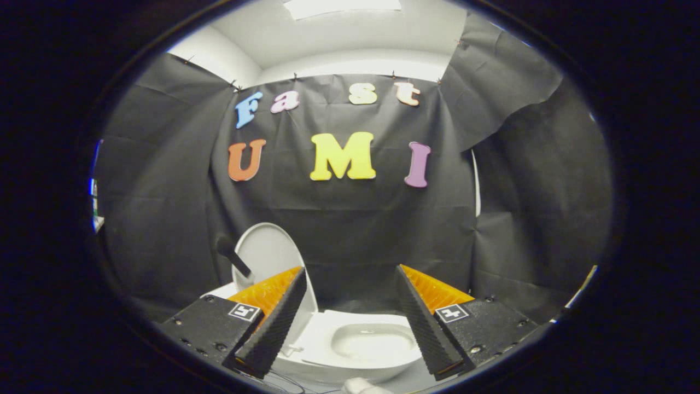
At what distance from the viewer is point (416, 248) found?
3.377 feet

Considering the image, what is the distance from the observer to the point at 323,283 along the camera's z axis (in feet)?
3.469

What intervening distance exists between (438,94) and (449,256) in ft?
4.420

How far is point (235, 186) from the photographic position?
1083 millimetres

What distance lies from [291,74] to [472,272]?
7.497 ft

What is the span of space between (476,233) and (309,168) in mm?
1155

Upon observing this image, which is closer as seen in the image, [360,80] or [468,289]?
[468,289]

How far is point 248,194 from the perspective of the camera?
3.556ft

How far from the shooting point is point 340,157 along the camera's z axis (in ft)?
3.422

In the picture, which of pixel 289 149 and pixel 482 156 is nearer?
pixel 482 156

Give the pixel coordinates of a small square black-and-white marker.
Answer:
(245,312)

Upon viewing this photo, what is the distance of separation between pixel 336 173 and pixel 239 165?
749 mm

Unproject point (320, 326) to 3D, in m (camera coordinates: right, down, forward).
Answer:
(-0.122, 0.508, 0.447)

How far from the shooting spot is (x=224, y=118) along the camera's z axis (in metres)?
1.046

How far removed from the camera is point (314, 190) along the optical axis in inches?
41.69

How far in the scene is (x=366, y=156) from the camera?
103.4 centimetres

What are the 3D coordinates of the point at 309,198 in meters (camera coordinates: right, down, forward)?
(-0.278, -0.010, 1.064)

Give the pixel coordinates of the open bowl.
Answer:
(372,342)
